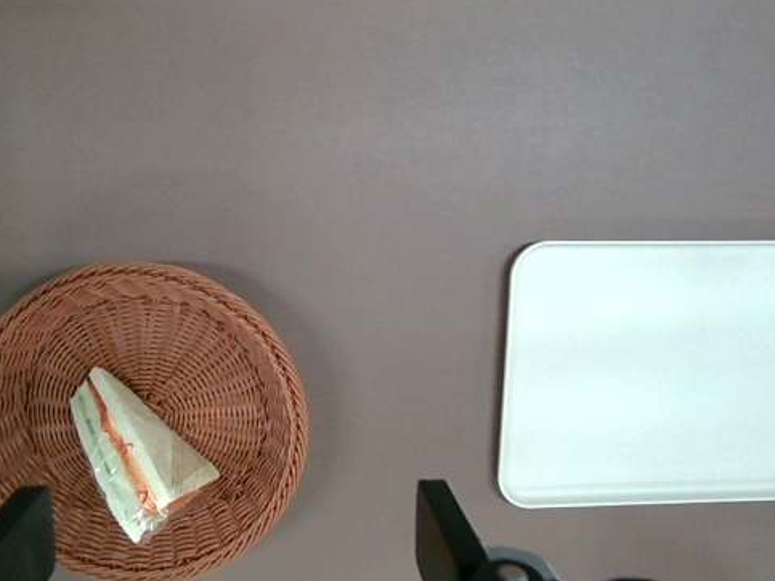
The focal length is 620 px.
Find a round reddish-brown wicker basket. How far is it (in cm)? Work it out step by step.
Pixel: (209, 365)
Edges: (10, 312), (268, 529)
Size in the image = √((268 - 10)² + (529 - 312)²) = 337 px
Actual size ≈ 28.8 cm
Depth = focal length × actual size / size in the image = 620 × 28.8 / 337 = 53.0 cm
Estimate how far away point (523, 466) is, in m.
0.612
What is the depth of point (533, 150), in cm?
56.1
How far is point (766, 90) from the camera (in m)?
0.562
